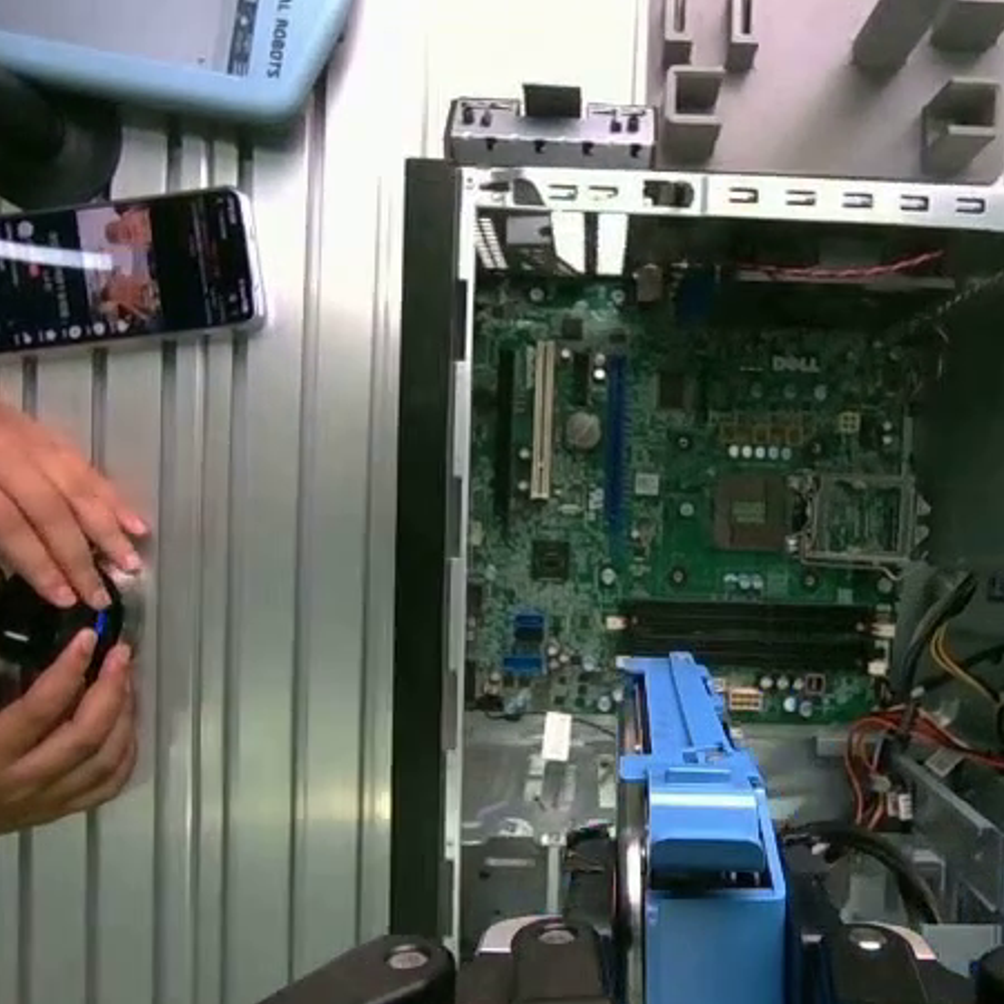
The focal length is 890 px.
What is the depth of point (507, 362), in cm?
48.3
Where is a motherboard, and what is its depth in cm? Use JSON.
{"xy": [706, 491], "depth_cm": 49.5}
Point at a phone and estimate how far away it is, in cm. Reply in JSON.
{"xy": [114, 266], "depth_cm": 48.7}
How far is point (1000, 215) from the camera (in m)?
0.338
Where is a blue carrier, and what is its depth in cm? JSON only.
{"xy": [699, 813], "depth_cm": 13.8}
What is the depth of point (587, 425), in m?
0.485
